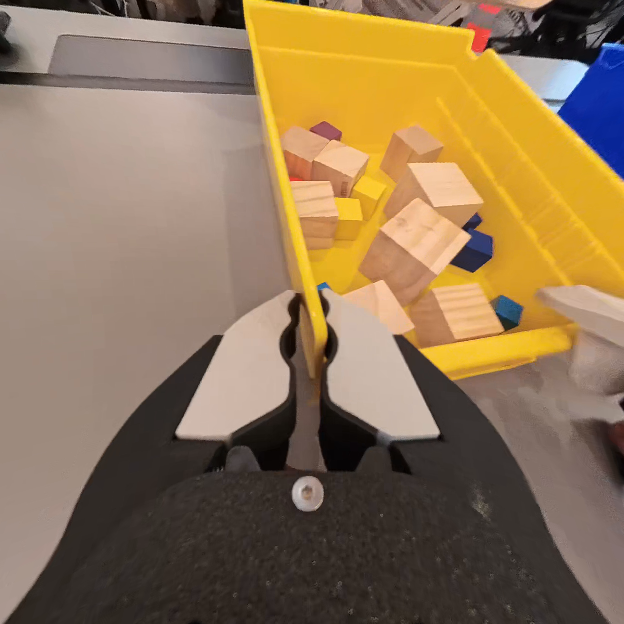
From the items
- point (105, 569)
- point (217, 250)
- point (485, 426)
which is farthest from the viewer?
point (217, 250)

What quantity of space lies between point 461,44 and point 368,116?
0.097 meters

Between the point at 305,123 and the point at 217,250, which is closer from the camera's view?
the point at 217,250

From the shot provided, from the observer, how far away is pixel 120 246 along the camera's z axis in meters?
0.207

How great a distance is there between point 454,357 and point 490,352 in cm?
2.3

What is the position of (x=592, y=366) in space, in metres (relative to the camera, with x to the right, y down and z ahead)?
(0.170, 0.033, 0.158)

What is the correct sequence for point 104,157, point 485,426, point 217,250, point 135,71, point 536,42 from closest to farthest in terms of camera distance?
point 485,426 < point 217,250 < point 104,157 < point 135,71 < point 536,42

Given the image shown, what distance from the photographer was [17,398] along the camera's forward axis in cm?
15.3

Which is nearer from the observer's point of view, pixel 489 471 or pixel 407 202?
pixel 489 471

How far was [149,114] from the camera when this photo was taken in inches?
11.11

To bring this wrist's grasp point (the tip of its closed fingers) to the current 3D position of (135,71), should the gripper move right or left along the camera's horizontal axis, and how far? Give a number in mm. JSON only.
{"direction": "left", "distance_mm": 210}

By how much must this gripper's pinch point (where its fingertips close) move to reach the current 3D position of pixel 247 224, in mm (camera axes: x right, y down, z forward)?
(-57, -69, 92)

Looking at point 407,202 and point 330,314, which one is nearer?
point 330,314

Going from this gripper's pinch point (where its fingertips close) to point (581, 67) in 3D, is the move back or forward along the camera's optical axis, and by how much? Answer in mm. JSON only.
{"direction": "forward", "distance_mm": 409}

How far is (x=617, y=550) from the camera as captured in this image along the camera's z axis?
6.42 inches

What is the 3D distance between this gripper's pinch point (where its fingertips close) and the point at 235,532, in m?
0.110

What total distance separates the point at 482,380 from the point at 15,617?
0.239m

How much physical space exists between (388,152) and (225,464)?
12.38 inches

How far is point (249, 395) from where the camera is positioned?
0.238 ft

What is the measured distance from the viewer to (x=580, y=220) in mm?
181

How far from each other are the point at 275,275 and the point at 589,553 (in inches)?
10.78

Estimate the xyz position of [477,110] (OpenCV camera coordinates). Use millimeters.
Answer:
(155, -189, 245)

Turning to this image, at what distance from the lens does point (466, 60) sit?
252 millimetres

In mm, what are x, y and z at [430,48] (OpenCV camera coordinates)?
(111, -247, 245)

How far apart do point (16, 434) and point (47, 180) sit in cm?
20.7

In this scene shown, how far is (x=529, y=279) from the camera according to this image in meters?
0.214

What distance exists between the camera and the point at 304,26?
21.6cm
